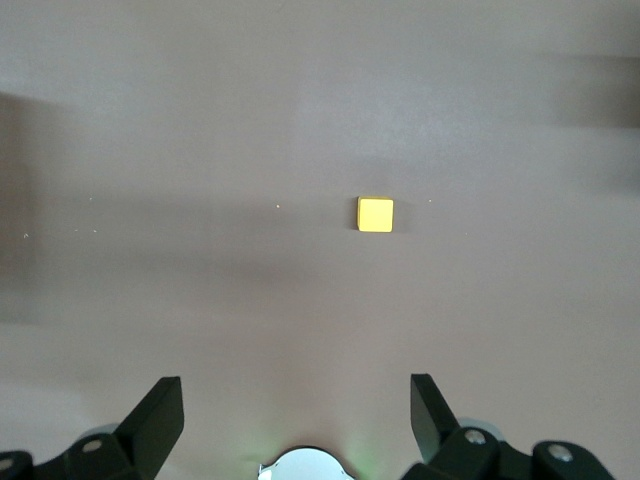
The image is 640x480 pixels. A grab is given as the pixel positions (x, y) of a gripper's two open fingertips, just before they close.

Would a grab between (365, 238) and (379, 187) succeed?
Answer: Yes

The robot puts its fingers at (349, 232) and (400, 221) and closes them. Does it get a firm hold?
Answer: Yes

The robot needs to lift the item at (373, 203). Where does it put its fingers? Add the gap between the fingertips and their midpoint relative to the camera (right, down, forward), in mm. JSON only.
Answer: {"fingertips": [[352, 212], [395, 212]], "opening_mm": 67, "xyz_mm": [80, -45, 604]}

